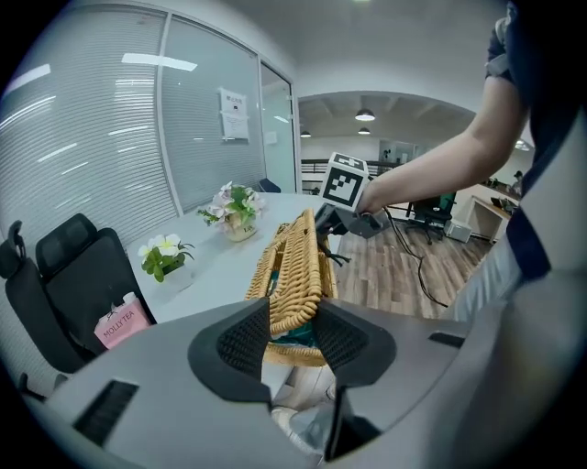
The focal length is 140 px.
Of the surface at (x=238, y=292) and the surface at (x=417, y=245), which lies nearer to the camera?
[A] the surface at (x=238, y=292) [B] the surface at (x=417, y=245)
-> A
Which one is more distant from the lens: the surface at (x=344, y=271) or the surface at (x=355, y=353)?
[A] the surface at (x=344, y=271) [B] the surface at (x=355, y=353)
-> A
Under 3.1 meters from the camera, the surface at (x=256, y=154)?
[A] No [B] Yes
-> B
